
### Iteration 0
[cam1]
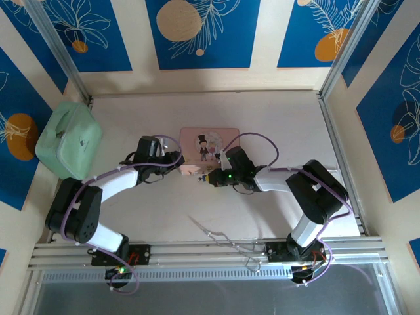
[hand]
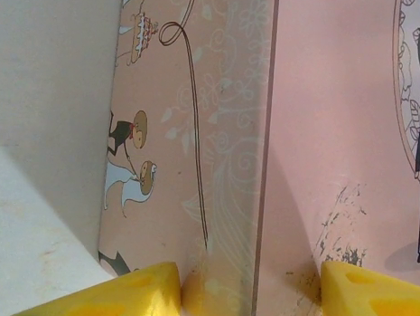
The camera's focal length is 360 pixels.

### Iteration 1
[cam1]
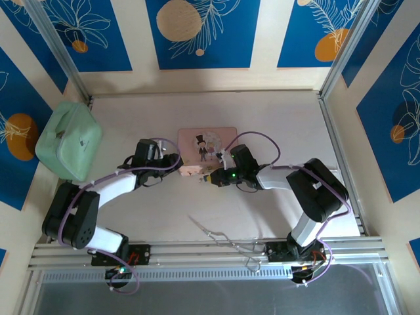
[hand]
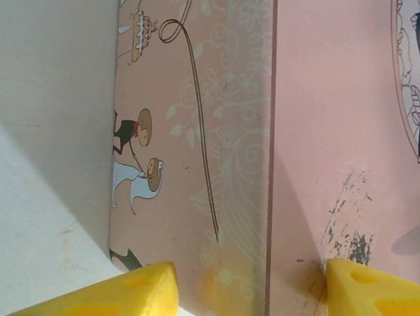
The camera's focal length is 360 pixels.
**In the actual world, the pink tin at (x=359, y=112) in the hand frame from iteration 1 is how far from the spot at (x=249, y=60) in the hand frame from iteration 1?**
0.043 metres.

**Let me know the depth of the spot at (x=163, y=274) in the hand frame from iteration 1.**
0.086 metres.

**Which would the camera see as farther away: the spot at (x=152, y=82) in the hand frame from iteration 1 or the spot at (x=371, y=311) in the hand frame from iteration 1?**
The spot at (x=152, y=82) in the hand frame from iteration 1.

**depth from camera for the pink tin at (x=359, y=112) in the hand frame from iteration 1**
0.103 metres.

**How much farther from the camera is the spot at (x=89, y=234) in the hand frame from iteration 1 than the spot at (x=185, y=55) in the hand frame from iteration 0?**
0.038 metres.

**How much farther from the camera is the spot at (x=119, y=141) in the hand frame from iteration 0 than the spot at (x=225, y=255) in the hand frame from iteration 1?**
0.044 metres.

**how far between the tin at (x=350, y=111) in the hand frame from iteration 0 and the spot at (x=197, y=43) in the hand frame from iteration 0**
0.048 metres.

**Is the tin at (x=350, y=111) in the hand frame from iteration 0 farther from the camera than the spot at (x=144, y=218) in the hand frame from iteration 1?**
No.

